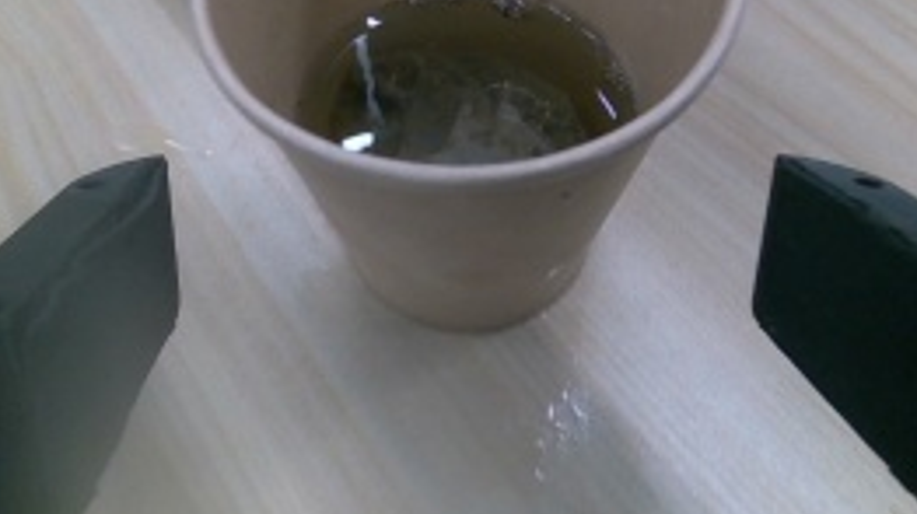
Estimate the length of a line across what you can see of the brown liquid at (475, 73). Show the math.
Real span ≈ 5.8 cm
Opposite edges: (309, 73), (624, 73)
Span in the image = 624 - 309 = 315 px
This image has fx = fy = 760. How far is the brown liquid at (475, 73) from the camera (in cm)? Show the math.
Distance from the camera = focal length · real span / span in the image = 760 · 5.8 / 315 = 14.0 cm
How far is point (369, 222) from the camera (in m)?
0.105
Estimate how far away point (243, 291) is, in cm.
16.6
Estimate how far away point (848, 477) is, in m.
0.136
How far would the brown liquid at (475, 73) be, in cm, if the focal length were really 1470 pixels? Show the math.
Distance from the camera = focal length · real span / span in the image = 1470 · 5.8 / 315 = 27.1 cm
